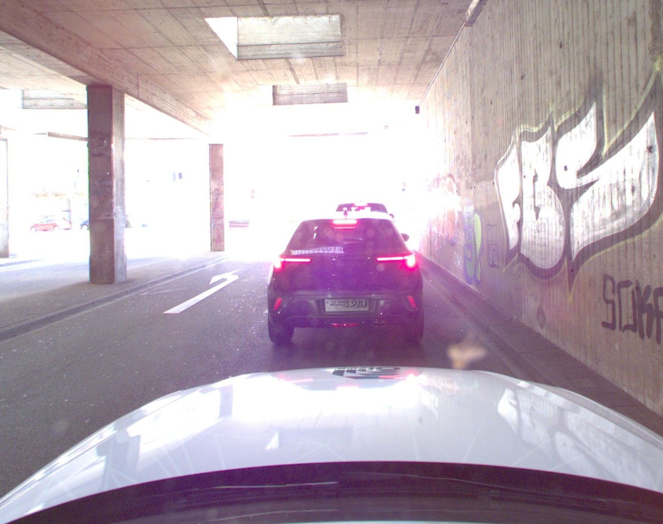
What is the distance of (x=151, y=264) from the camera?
40.3 feet

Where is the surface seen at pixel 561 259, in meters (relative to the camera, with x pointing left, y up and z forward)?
(-2.32, 0.03, 4.04)

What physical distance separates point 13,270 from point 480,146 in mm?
14104

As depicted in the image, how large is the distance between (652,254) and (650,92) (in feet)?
3.64

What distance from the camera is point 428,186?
459 inches

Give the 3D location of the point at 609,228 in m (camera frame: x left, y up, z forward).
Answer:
(-2.28, 0.27, 3.22)

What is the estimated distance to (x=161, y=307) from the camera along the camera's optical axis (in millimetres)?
7158

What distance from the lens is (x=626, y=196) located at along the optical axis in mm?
2978

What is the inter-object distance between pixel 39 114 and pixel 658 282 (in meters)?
16.6

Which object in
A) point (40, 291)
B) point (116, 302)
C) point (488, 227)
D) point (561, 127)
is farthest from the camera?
point (40, 291)

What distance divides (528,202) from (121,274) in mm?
8101

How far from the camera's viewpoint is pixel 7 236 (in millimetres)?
16533

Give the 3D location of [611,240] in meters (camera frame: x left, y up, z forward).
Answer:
(-2.26, 0.17, 3.18)

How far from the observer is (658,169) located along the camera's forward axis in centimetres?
260

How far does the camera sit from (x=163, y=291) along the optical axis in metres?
8.51

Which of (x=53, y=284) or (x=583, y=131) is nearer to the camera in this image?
(x=583, y=131)

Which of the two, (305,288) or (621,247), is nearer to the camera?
(621,247)

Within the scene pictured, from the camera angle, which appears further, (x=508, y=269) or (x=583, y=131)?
(x=508, y=269)

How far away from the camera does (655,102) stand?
2553 mm

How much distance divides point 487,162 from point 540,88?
205 centimetres

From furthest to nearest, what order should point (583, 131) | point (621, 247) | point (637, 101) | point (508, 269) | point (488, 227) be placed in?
point (488, 227) > point (508, 269) > point (583, 131) > point (621, 247) > point (637, 101)

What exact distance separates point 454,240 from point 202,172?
44.3m

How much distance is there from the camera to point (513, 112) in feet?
16.6
